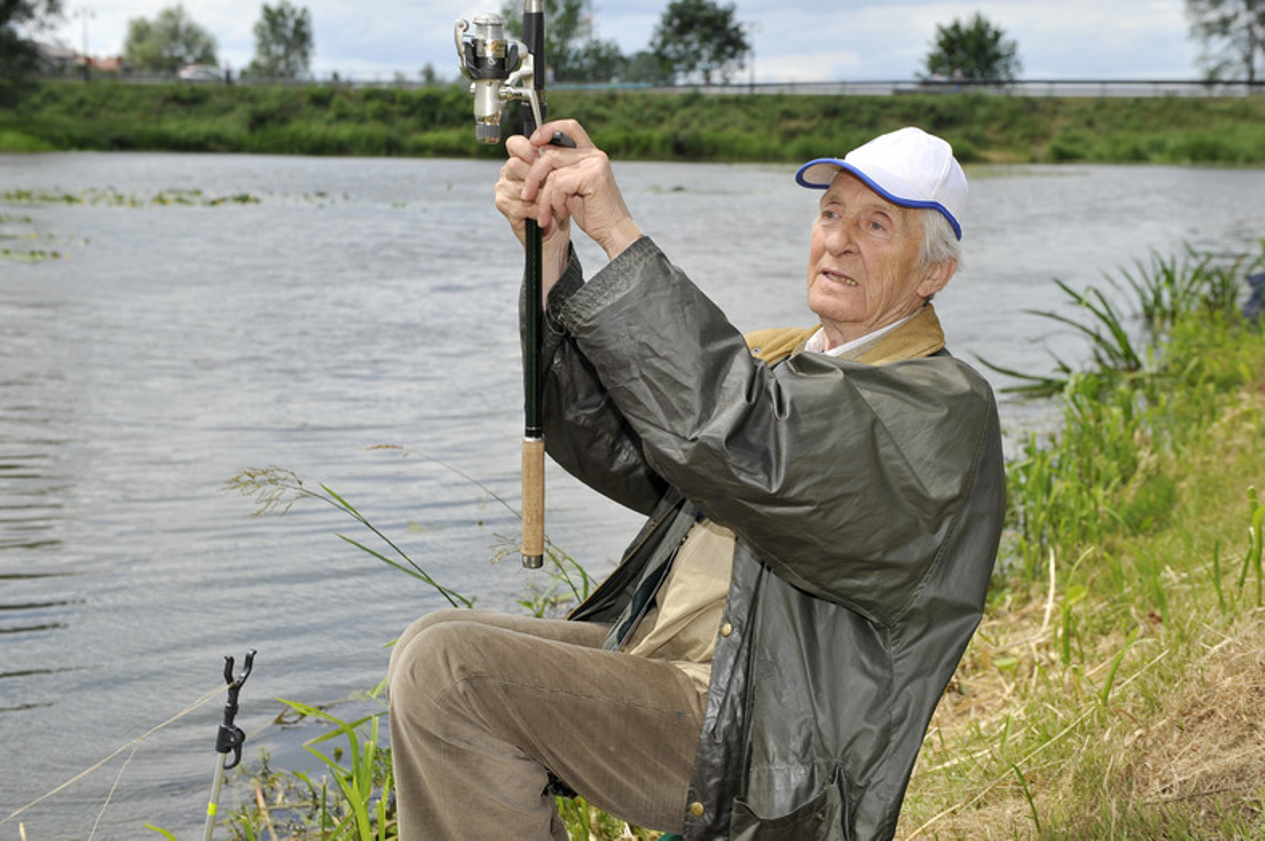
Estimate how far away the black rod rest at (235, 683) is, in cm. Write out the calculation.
Edge pixels: (245, 654), (230, 770)
Real span: about 19.4 cm
Span in pixels = sqrt((245 - 230)^2 + (770 - 654)^2) = 117 px
Focal length: about 1370 px
Distance = focal length * real span / span in pixels = 1370 * 19.4 / 117 = 227.2 cm
